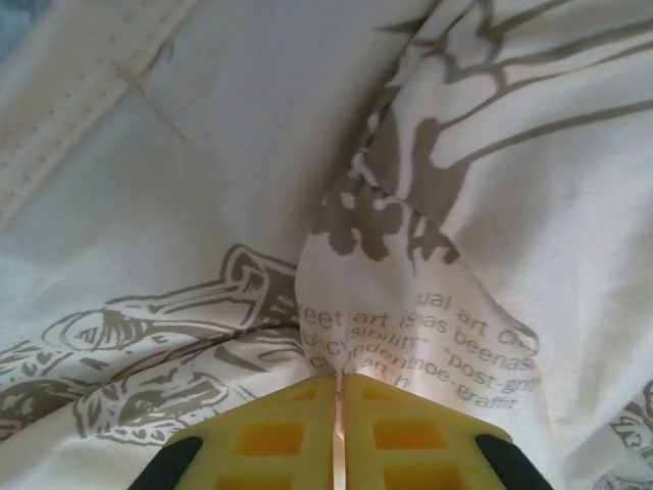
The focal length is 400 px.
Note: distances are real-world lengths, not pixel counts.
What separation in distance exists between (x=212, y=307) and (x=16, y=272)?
0.04m

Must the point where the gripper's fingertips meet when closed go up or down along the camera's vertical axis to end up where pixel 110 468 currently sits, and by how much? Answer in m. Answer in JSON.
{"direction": "down", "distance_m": 0.024}

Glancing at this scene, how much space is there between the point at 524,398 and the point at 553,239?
4.2cm

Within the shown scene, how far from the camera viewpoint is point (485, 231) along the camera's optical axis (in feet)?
0.27

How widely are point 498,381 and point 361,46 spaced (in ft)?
0.26

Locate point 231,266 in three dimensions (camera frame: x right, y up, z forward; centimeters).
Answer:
(-2.2, -0.5, 8.7)

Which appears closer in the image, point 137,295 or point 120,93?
point 120,93

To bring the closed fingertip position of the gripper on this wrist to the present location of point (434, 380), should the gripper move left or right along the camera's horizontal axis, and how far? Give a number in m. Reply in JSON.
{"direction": "right", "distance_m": 0.024}

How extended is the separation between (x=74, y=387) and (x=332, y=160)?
0.276 ft

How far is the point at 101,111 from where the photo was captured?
62 mm

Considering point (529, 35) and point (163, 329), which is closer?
point (529, 35)

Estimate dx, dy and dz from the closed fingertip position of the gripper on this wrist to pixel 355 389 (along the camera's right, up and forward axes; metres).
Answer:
(0.003, 0.006, -0.013)

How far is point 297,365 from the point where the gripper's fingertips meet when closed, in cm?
1.2

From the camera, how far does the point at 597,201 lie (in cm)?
7.9

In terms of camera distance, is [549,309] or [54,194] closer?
[54,194]

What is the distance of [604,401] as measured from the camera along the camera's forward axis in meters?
0.11

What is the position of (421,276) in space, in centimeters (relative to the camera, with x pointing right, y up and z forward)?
(2.0, -0.7, 8.8)

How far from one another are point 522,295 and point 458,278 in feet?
0.05

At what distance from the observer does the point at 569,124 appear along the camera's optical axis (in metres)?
0.07

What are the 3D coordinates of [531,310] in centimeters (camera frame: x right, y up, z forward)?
(4.4, -1.4, 8.7)

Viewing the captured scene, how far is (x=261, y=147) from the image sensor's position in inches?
2.87

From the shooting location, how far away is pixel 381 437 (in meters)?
0.07

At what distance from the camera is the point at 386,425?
0.07 meters

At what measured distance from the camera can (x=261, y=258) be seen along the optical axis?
0.286ft
